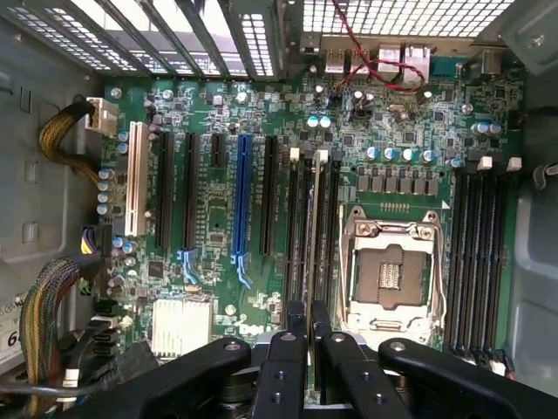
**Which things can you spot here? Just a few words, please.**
Circuit board, slots, cables, heatsink, black gripper

**Please report the distance between the lens and the CPU socket at pixel (389, 274). Report lengths in cm. Leave out the unit.**
25.8

**what is distance between the point at pixel (310, 228) and the CPU socket at pixel (389, 274)
Report lengths in cm. Leave out the unit.**
6.9

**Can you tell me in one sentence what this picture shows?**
A black gripper reaches over a green motherboard mounted inside an open metal computer case.

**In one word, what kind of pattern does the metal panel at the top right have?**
Grid

**Give me the range from the camera to the point at pixel (310, 228). Report lengths in cm. Leave out the unit.**
25.8

